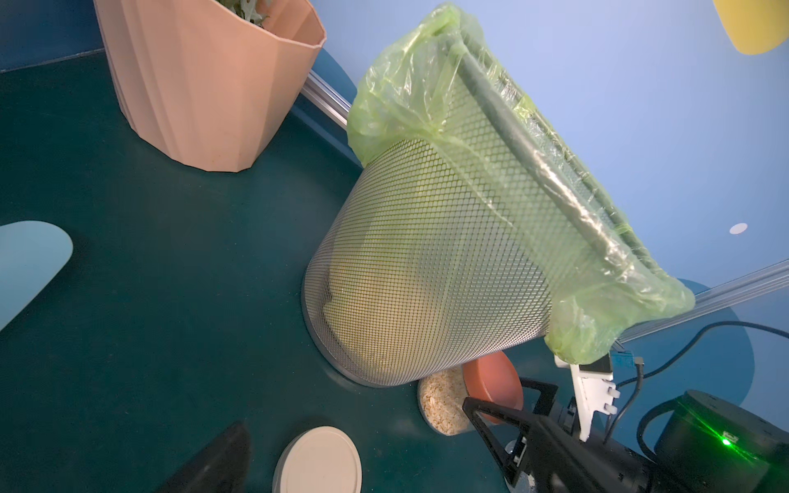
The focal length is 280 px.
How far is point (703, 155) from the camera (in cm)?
46.2
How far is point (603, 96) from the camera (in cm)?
43.2
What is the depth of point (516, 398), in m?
0.31
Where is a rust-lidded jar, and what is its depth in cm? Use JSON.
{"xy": [493, 383], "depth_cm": 29.6}
